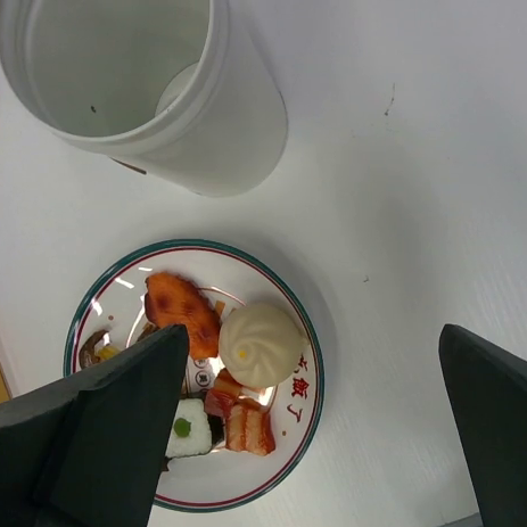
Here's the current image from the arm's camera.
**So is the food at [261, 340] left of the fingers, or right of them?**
left

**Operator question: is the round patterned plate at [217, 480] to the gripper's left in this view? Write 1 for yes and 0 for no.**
1

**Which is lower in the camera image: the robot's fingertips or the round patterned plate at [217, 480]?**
the round patterned plate at [217, 480]

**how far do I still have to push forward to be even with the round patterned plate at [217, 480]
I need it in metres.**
roughly 0.016 metres

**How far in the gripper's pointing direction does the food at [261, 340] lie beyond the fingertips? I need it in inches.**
roughly 3.0 inches

